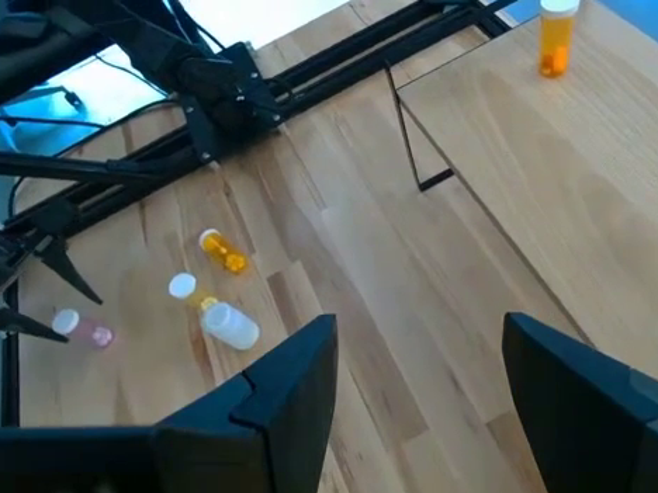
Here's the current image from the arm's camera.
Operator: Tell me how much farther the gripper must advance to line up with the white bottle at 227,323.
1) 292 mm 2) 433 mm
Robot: 1
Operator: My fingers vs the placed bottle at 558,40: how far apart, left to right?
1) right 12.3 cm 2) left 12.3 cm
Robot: 1
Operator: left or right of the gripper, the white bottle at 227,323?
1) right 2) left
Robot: 2
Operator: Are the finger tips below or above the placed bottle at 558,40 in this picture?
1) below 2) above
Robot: 1
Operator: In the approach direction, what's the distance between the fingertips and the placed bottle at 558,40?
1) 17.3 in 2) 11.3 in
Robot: 2
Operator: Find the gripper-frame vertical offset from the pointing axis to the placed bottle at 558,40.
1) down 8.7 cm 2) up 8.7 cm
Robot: 2
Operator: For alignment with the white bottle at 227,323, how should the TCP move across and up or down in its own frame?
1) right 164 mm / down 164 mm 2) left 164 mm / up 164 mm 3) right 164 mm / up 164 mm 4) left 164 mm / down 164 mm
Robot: 4
